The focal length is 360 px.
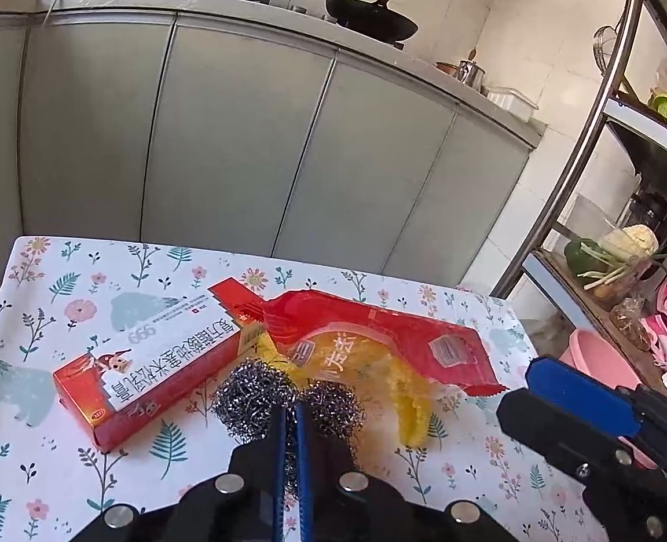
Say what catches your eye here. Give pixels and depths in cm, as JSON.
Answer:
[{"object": "floral worktop", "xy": [4, 451], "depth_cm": 9.8}, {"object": "steel wool scourer", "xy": [256, 397], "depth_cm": 13.1}]

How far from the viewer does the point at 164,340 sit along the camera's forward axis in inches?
6.75

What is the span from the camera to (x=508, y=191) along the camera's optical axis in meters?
1.183

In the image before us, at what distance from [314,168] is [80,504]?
93.7 cm

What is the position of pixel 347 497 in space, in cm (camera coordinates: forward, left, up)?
(6.9, -0.4, -5.0)

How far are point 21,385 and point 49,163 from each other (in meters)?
0.861

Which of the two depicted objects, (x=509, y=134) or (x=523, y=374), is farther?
(x=509, y=134)

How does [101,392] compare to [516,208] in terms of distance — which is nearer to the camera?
[101,392]

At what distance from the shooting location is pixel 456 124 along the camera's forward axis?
0.980 metres

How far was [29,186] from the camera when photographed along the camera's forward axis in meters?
0.686

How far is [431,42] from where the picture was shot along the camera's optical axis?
4.310 feet

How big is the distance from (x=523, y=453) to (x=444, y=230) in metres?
1.046

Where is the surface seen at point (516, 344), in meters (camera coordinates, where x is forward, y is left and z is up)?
(0.358, -0.207, -0.074)

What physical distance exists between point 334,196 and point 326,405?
92.4 cm

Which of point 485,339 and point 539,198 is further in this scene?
point 539,198

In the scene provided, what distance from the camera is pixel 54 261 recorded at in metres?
0.206

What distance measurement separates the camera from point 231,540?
0.056m

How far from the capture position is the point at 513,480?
0.679 ft
